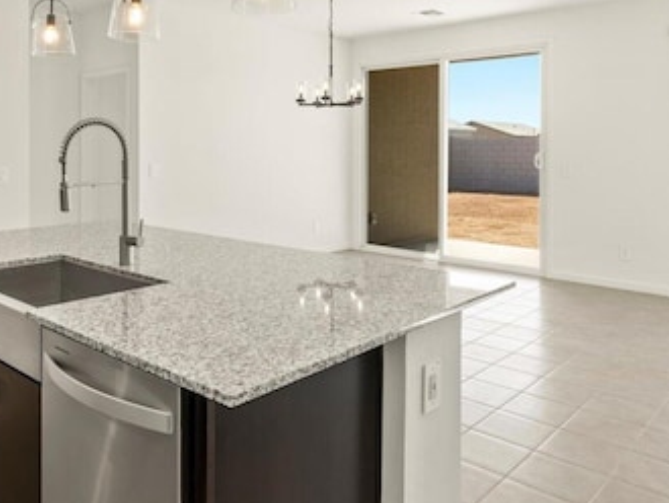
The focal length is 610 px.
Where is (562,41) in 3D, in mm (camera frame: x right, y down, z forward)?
(2197, -2048, 5845)

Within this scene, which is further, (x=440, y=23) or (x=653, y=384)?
(x=440, y=23)

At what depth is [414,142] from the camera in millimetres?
7386

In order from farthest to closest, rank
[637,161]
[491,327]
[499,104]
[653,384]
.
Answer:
1. [499,104]
2. [637,161]
3. [491,327]
4. [653,384]

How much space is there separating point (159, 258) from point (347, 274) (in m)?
0.75

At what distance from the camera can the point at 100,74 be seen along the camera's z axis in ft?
18.1

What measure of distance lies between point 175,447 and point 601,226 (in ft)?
17.9

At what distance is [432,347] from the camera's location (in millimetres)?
1710

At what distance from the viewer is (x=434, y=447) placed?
1.76 metres

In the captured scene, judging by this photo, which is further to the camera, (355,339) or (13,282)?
(13,282)

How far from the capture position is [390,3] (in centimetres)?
549

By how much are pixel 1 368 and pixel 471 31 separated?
5877mm

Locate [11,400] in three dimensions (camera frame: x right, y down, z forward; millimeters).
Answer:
(-923, 414, 1765)

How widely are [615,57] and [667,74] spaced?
466 mm

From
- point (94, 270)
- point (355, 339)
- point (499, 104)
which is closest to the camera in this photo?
point (355, 339)

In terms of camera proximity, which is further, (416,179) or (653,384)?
(416,179)

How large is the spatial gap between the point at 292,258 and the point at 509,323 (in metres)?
2.80

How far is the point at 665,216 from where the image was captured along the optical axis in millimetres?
5551

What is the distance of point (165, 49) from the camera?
17.4ft

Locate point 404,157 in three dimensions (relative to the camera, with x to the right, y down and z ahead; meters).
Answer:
(0.84, -1.19, 7.50)

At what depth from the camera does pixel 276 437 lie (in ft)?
4.46

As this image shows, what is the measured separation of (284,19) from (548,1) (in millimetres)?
2661

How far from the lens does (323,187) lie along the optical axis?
288 inches
